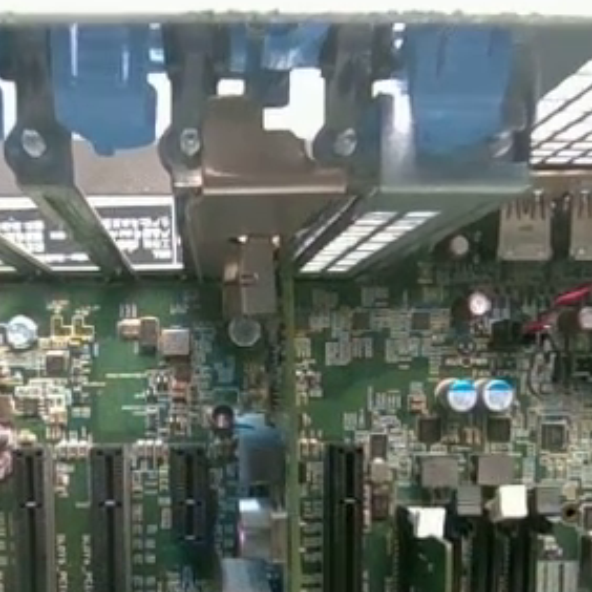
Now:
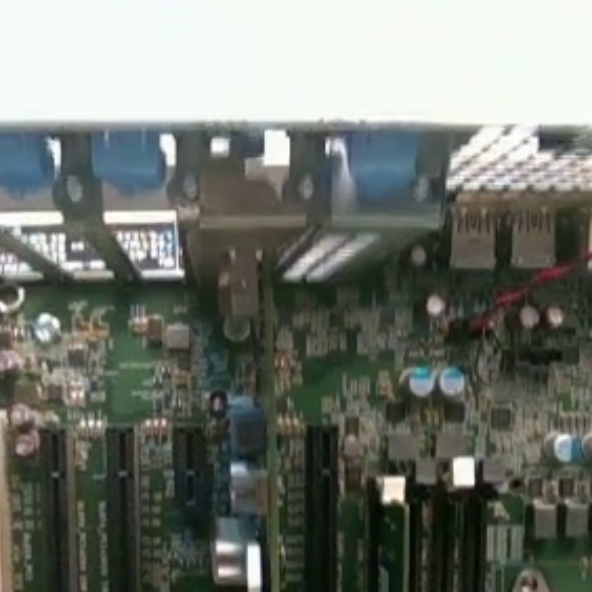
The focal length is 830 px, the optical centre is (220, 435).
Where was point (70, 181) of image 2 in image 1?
[28, 136]
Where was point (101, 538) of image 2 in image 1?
[85, 577]
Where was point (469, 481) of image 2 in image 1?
[519, 512]
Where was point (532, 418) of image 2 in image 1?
[588, 437]
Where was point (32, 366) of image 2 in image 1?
[4, 376]
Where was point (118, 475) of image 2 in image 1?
[105, 504]
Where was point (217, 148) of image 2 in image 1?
[226, 90]
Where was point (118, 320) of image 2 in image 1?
[105, 321]
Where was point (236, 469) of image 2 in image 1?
[247, 505]
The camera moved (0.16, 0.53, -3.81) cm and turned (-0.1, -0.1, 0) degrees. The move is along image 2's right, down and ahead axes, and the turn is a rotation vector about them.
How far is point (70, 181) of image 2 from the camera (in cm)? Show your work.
Match in image 1: (28, 136)
Lens distortion: small
With the camera's turn undone = (28, 136) rotated by (0.1, 0.1, 0) degrees = (29, 134)
Disparity in y = 134 - 181 = -47 px
Pixels from centre = 134 - 435 = -301 px
Depth = (focal length × move down - pixels from centre × move ahead) / disparity = (830 × 0.53 - (-301) × (-3.81)) / (-47) = (439.9 - 1146.81) / (-47) = -706.91 / (-47) = 15.0 cm
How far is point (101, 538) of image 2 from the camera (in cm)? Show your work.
Match in image 1: (85, 577)
Lens distortion: small
With the camera's turn undone = (85, 577) rotated by (0.1, 0.1, 0) degrees = (87, 575)
Disparity in y = 575 - 538 = 37 px
Pixels from centre = 575 - 435 = 140 px
Depth = (focal length × move down - pixels from centre × move ahead) / disparity = (830 × 0.53 - 140 × (-3.81)) / 37 = (439.9 - (-533.4)) / 37 = 973.3 / 37 = 26.3 cm
